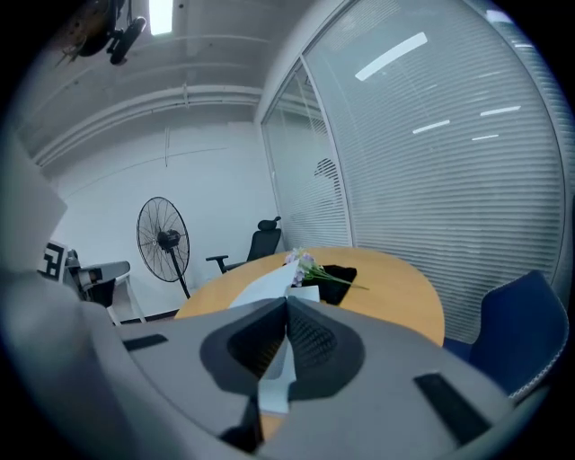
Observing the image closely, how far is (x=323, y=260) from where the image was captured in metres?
0.718

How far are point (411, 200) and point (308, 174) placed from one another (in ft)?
2.602

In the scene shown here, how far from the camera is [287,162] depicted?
133.8 cm

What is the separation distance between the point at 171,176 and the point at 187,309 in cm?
176.3

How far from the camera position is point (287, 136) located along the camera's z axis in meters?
1.220

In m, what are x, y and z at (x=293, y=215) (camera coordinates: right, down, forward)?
(0.041, -0.167, 1.476)

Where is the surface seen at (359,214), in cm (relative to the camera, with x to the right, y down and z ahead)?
(42.7, -9.8, 76.4)

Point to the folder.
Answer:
(261, 286)

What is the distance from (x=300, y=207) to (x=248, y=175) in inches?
38.59

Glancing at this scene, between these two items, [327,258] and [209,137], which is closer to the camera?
[327,258]

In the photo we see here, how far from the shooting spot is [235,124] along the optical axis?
167.9 centimetres

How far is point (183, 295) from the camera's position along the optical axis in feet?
4.697

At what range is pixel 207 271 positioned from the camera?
1575mm

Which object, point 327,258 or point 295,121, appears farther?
point 295,121

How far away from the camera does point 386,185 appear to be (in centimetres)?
57.6

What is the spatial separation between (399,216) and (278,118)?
155.9cm

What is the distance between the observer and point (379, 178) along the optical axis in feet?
1.969
